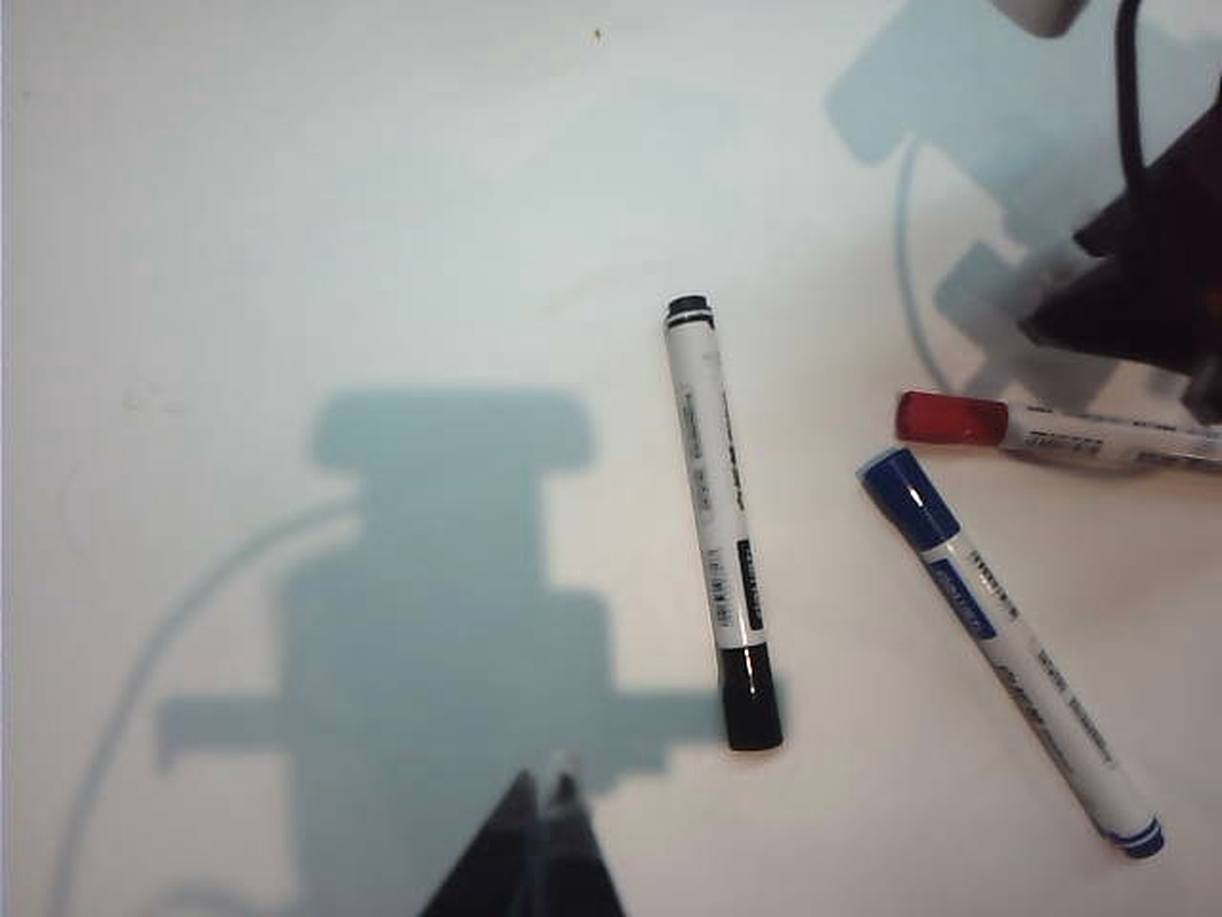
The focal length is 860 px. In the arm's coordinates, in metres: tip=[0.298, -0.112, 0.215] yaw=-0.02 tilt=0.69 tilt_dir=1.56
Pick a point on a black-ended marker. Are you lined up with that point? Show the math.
Black-ended marker: at (749, 698)
Where the gripper would land if lowered vertically: (600, 687)
Offset right in the picture: about 0.046 m
Offset up in the picture: about -0.002 m
Picture right, in the arm's axes = (cos(yaw), sin(yaw)) = (cos(-0.02), sin(-0.02)) = (1.000, -0.020)
Picture up, in the arm's axes = (-sin(yaw), cos(yaw)) = (0.020, 1.000)
Move = offset right * picture right + offset up * picture up = 0.046 * (1.000, -0.020) + (-0.002) * (0.020, 1.000) = (0.046, -0.003) m
New position = tip + move = (0.298, -0.112) + (0.046, -0.003) = (0.344, -0.115) m
Length of the move = sqrt(0.046^2 + (-0.003)^2) = 0.046 m
Lined up (within 0.02 m)? 0.046 >= 0.02, so no
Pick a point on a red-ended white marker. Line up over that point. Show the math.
Red-ended white marker: at (927, 419)
Where the gripper would land if lowered vertically: (600, 687)
Offset right in the picture: about 0.103 m
Offset up in the picture: about 0.086 m
Picture right, in the arm's axes = (cos(yaw), sin(yaw)) = (cos(-0.02), sin(-0.02)) = (1.000, -0.020)
Picture up, in the arm's axes = (-sin(yaw), cos(yaw)) = (0.020, 1.000)
Move = offset right * picture right + offset up * picture up = 0.103 * (1.000, -0.020) + 0.086 * (0.020, 1.000) = (0.105, 0.084) m
New position = tip + move = (0.298, -0.112) + (0.105, 0.084) = (0.403, -0.028) m
Length of the move = sqrt(0.105^2 + 0.084^2) = 0.134 m
Already lined up (within 0.02 m)? 0.134 >= 0.02, so no
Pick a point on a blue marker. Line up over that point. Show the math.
Blue marker: at (892, 478)
Where the gripper would land if lowered vertically: (600, 687)
Offset right in the picture: about 0.093 m
Offset up in the picture: about 0.068 m
Picture right, in the arm's axes = (cos(yaw), sin(yaw)) = (cos(-0.02), sin(-0.02)) = (1.000, -0.020)
Picture up, in the arm's axes = (-sin(yaw), cos(yaw)) = (0.020, 1.000)
Move = offset right * picture right + offset up * picture up = 0.093 * (1.000, -0.020) + 0.068 * (0.020, 1.000) = (0.094, 0.066) m
New position = tip + move = (0.298, -0.112) + (0.094, 0.066) = (0.392, -0.046) m
Length of the move = sqrt(0.094^2 + 0.066^2) = 0.115 m
Already lined up (within 0.02 m)? 0.115 >= 0.02, so no
